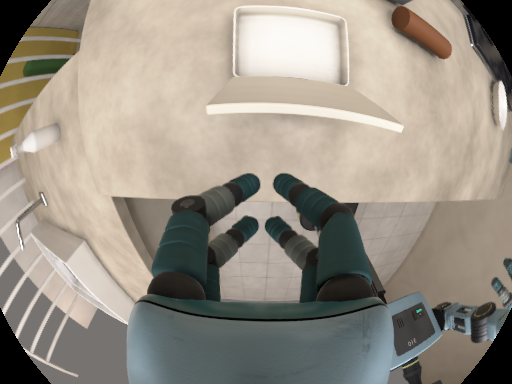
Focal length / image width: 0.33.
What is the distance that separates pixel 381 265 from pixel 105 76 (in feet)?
9.769

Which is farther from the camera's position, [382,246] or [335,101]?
[382,246]

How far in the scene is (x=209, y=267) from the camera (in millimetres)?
88

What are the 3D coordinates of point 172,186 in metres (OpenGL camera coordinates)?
(-0.160, 0.011, -0.297)

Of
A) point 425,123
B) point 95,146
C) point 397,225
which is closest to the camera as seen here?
point 425,123

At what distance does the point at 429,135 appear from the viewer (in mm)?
214

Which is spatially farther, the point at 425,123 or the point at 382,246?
the point at 382,246

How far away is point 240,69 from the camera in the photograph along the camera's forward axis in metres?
0.199

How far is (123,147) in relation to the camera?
259mm

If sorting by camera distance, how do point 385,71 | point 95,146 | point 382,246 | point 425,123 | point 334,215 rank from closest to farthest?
point 334,215, point 385,71, point 425,123, point 95,146, point 382,246

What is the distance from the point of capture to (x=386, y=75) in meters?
0.179

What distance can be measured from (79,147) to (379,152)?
68.5 centimetres

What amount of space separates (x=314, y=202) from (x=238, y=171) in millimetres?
207

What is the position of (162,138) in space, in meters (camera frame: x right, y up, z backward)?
(-0.162, 0.093, -0.253)

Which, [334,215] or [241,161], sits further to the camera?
[241,161]

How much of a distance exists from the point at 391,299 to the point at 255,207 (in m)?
2.945

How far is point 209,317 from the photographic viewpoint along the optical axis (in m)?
0.028

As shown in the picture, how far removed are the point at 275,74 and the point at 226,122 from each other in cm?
10.4

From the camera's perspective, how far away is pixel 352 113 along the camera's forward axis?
9.8cm

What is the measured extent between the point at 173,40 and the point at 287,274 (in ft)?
6.992

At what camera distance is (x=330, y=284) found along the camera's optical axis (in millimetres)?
42

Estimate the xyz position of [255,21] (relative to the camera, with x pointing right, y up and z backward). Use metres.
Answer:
(-0.001, 0.252, -0.159)

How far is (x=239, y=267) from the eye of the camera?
1.791 m
